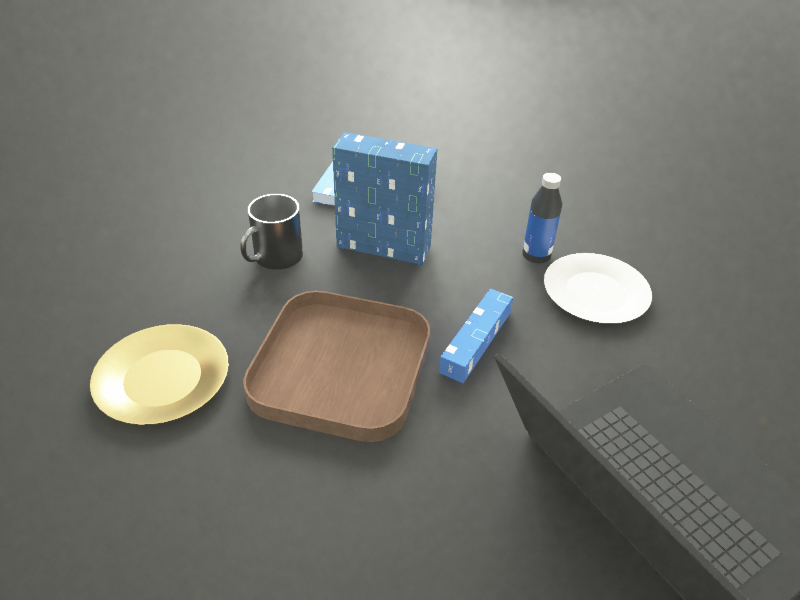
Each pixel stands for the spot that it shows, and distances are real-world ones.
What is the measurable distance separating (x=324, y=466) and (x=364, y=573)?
0.158m

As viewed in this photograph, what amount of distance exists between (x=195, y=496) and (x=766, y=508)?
0.726m

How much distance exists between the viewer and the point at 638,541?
80.7cm

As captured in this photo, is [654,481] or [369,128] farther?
[369,128]

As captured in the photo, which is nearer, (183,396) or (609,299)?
(183,396)

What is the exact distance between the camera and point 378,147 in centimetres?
114.0

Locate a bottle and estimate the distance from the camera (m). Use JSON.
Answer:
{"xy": [543, 220], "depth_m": 1.192}

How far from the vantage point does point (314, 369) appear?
1048mm

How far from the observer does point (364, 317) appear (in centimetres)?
113.5

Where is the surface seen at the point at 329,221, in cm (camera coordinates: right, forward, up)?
(-13.5, 133.3, 15.0)

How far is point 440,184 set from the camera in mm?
1438

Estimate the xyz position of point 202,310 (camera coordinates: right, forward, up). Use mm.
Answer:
(-324, 1142, -17)

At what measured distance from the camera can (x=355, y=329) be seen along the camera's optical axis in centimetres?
111.4

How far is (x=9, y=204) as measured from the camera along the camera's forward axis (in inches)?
53.04

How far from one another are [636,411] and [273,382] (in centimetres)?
52.7

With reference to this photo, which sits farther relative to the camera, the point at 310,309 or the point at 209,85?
the point at 209,85

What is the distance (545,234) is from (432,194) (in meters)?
0.210

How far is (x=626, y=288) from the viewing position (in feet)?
3.941
